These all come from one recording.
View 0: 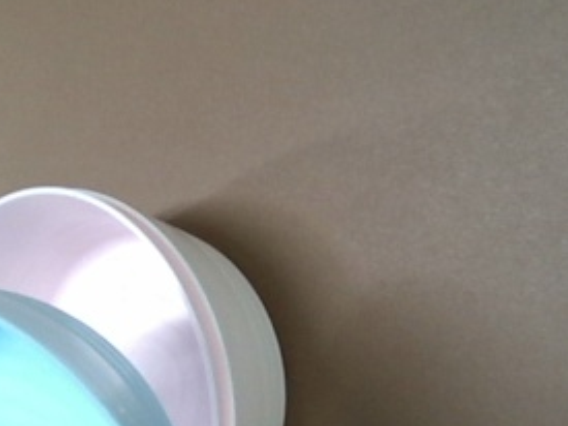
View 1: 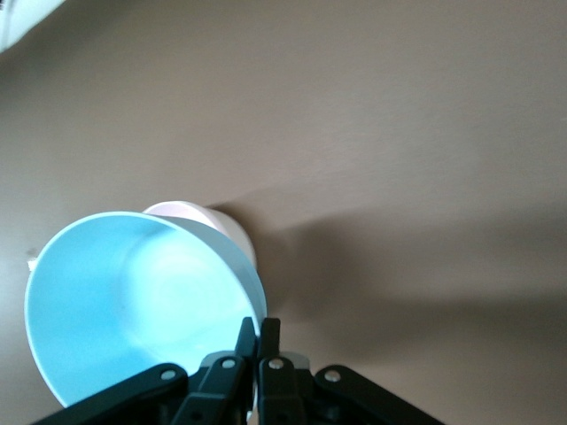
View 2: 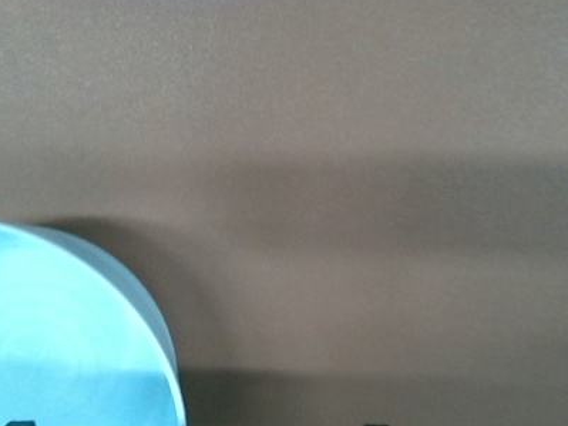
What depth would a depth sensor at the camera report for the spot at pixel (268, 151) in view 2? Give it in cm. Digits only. 17.8
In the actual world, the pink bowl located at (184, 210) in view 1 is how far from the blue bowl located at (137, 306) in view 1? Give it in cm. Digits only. 10.2
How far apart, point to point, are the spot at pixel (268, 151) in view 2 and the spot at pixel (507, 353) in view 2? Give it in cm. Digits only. 10.5
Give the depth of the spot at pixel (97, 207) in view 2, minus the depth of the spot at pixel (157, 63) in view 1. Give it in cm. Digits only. -16.8
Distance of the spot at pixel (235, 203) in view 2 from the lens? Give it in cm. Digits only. 18.0
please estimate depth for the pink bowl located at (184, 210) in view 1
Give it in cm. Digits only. 27.8
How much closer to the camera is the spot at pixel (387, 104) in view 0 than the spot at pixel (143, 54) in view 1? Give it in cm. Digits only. 12.8
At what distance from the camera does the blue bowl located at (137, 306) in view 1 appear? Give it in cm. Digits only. 19.3
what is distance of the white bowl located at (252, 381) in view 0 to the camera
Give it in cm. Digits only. 21.3
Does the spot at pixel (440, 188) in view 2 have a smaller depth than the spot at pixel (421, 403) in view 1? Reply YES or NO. YES
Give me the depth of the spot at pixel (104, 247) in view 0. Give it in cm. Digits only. 25.0
